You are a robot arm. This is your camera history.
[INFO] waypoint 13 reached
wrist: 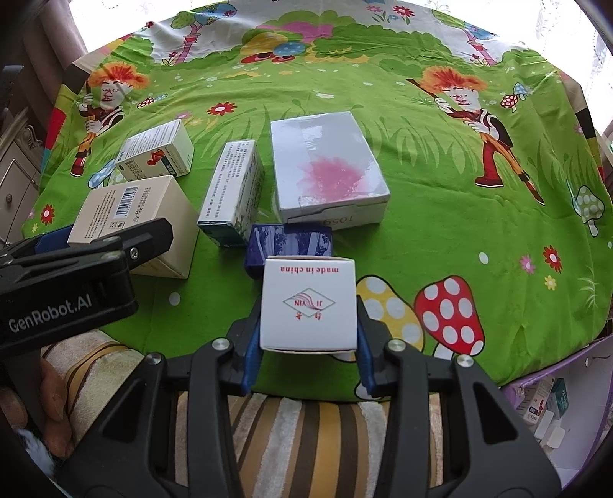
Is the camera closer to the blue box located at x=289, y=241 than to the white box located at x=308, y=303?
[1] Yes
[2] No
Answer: 2
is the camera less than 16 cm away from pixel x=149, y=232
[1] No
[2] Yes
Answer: 2
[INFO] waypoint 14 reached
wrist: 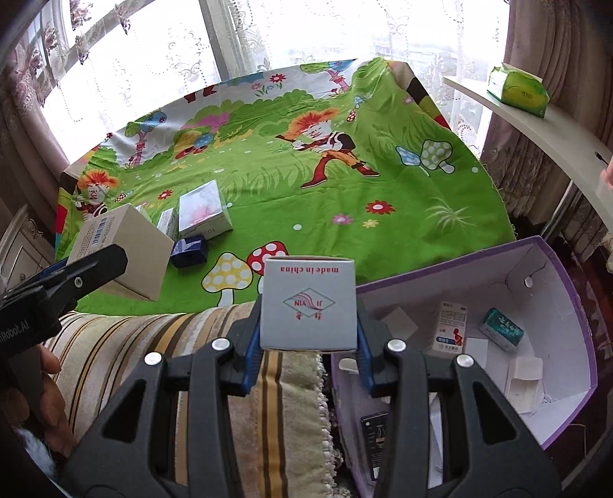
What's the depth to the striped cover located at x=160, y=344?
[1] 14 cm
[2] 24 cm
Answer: 1
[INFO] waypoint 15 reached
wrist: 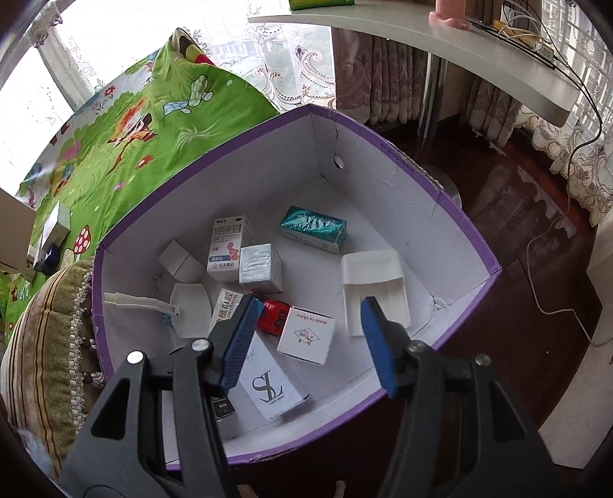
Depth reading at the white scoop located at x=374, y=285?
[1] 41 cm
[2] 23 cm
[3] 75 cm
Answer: 2
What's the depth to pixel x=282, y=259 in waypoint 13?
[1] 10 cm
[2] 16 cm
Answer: 1
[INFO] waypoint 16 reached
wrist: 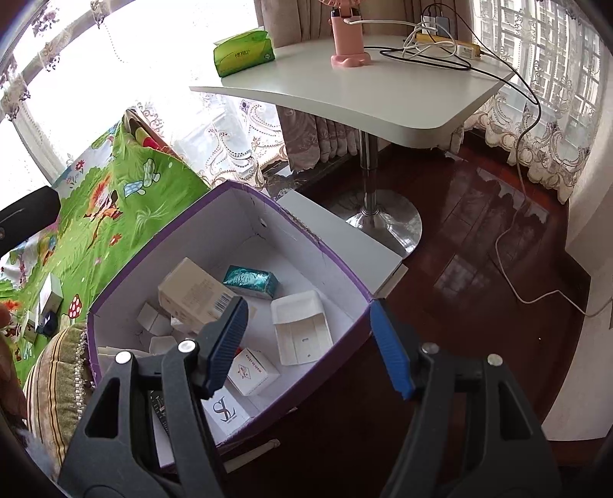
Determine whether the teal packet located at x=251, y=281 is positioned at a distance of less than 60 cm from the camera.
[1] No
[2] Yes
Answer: 2
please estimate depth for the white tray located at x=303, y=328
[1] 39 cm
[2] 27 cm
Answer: 2
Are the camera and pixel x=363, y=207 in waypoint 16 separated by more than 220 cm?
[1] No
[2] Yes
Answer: 1
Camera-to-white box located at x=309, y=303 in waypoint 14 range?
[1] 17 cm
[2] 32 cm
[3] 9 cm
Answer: 3
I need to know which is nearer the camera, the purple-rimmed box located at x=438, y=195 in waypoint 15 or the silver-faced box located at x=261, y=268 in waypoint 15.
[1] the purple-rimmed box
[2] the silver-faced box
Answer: 1
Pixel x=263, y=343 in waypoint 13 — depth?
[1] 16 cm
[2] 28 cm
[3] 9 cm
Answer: 3
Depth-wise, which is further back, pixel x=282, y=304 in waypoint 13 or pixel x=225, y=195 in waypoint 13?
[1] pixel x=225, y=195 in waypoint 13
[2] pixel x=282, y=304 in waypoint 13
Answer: 1
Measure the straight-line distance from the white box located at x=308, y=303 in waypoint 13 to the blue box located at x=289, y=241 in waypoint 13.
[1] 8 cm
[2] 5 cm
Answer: 2
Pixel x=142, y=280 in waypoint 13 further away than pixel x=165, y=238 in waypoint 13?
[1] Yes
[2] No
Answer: 1
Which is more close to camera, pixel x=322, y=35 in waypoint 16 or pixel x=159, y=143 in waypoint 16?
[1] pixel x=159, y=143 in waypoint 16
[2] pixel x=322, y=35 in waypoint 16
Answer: 1
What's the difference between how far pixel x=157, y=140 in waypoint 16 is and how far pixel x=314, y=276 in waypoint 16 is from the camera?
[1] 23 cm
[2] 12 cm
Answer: 2
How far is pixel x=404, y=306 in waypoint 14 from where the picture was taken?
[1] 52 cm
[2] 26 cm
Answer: 2
